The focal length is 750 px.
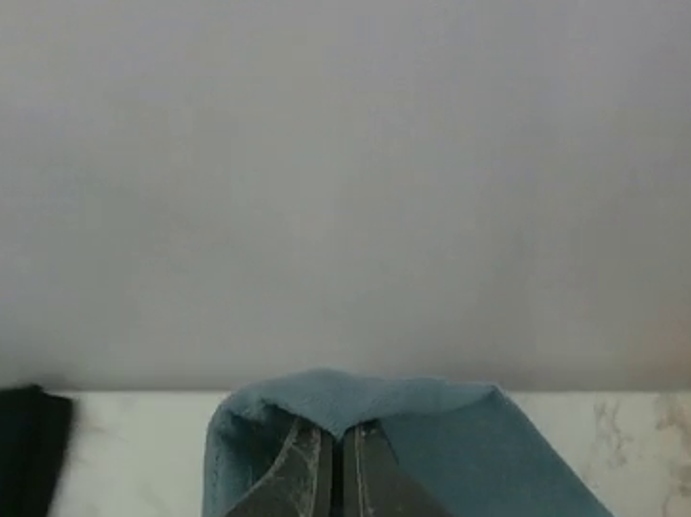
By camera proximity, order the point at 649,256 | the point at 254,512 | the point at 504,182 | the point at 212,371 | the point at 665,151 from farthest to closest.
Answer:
the point at 212,371 → the point at 649,256 → the point at 504,182 → the point at 665,151 → the point at 254,512

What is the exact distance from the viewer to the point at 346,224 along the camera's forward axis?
0.363m

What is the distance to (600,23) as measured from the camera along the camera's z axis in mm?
250

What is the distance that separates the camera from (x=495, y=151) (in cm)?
30.8

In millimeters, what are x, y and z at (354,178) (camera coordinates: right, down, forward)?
(4, -35, 334)

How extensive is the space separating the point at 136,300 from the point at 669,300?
30.6 cm

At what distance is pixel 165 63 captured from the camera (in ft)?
0.947

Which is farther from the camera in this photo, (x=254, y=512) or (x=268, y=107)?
(x=268, y=107)

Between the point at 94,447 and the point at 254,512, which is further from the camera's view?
the point at 94,447

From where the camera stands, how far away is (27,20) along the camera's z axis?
0.278m

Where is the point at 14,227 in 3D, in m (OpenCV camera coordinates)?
(-0.178, -0.016, 0.403)

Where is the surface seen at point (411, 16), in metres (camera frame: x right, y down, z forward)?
(0.022, -0.081, 0.257)

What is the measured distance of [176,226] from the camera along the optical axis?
383mm

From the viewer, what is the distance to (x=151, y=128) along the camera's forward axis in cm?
32.1

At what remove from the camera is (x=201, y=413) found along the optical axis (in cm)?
54.4

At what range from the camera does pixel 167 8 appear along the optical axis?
10.49 inches

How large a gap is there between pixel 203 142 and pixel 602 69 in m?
0.163

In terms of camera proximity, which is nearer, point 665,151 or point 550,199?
point 665,151

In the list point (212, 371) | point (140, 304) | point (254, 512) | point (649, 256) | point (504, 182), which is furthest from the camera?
point (212, 371)

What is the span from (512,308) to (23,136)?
261mm

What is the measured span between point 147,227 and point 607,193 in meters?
0.224

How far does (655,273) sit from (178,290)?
26.2 centimetres

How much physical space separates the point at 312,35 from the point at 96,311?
281 millimetres
